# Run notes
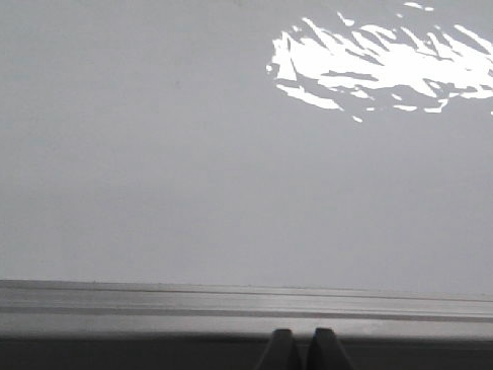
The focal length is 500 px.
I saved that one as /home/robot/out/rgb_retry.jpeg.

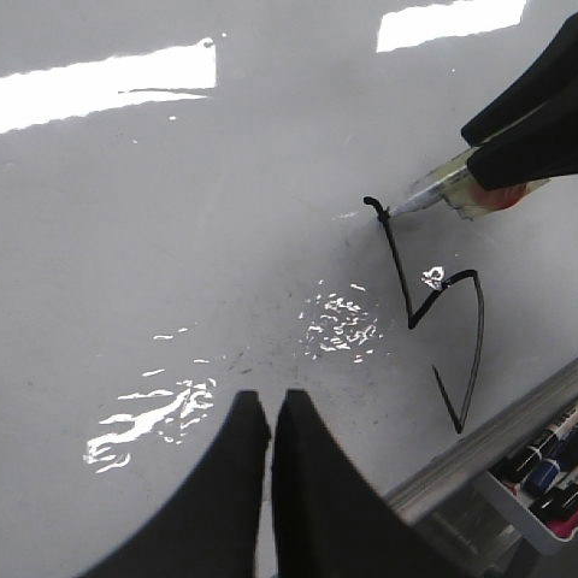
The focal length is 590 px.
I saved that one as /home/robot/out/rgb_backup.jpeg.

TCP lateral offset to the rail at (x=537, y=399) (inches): right by 6
